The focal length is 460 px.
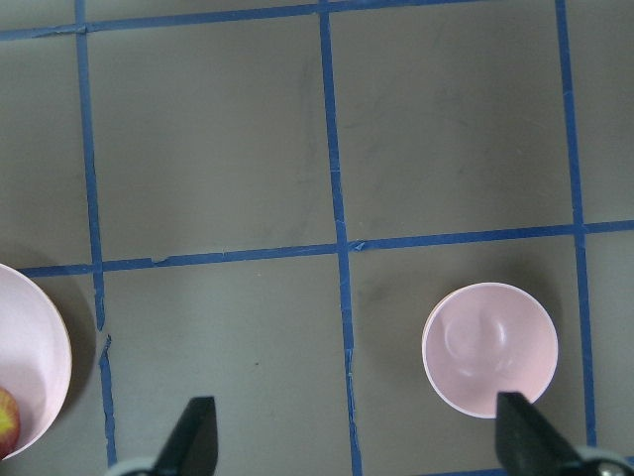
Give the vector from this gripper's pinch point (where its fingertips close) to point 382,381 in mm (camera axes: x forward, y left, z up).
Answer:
(298, -52, -83)

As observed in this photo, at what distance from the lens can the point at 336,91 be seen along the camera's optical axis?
45.1 centimetres

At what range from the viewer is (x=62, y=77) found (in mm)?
450

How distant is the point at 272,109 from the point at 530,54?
25.9 centimetres

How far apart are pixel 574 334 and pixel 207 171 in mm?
399

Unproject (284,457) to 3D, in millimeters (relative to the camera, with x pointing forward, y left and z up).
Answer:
(458, 33, -217)

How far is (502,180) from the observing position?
1.488ft

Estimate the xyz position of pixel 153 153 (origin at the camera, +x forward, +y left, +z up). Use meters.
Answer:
(0.451, 0.162, 0.085)

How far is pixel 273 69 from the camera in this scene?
0.45 metres

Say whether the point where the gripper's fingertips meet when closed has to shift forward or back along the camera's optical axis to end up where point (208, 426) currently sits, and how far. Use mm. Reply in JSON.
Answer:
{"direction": "back", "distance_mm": 24}

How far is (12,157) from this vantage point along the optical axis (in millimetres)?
451

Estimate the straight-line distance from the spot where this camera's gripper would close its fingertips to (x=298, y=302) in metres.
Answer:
0.30

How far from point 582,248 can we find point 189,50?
434 millimetres

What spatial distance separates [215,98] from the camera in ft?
1.48

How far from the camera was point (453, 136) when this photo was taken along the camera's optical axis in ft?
1.48

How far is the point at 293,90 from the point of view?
0.45 meters

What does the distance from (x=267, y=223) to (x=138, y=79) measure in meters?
0.19

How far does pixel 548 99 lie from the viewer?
0.45 m

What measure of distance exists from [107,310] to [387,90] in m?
0.35

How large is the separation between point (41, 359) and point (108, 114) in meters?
0.25

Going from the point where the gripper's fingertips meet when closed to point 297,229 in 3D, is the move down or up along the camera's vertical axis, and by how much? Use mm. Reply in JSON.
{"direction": "up", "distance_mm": 68}

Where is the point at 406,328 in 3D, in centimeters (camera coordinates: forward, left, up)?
(45.8, -8.8, -8.9)
